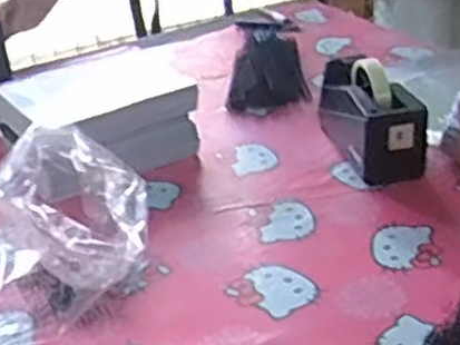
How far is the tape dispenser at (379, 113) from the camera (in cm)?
98.7
